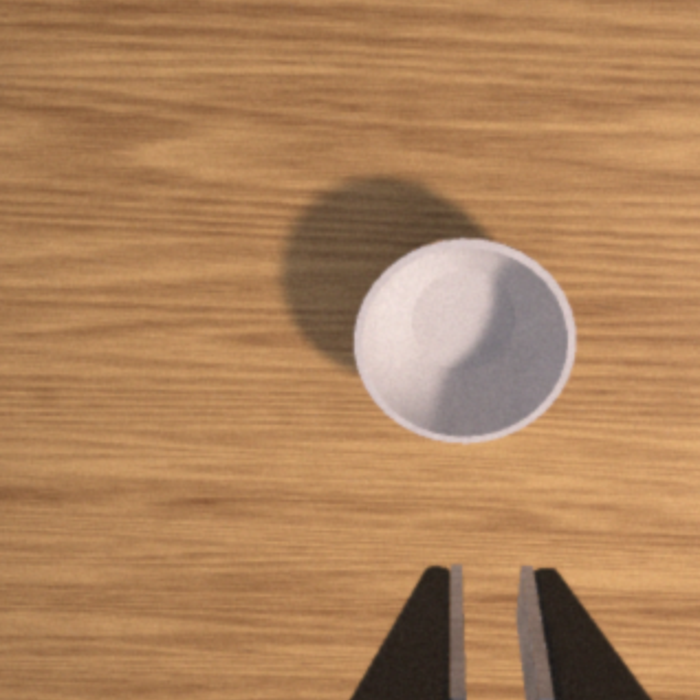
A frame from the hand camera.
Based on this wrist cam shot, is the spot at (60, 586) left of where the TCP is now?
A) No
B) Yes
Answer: B) Yes
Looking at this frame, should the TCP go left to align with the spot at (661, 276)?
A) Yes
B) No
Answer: B) No
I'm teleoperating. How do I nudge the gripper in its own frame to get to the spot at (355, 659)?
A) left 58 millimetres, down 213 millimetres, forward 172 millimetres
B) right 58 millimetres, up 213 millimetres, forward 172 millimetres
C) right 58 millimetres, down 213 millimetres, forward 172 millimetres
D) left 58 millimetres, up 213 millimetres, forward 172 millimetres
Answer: A) left 58 millimetres, down 213 millimetres, forward 172 millimetres
